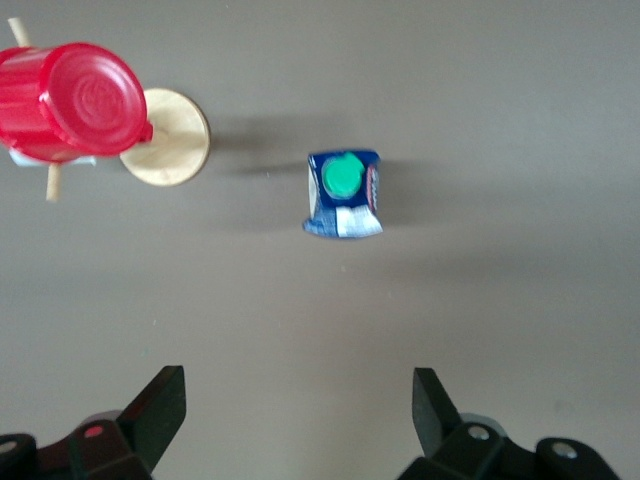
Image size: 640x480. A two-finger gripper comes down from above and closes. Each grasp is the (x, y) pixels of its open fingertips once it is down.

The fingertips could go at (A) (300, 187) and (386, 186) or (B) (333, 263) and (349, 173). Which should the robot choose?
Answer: A

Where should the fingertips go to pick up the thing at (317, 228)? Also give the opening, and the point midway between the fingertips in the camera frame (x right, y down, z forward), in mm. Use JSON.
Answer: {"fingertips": [[297, 192], [387, 192]], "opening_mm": 82, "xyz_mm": [18, -48, 356]}

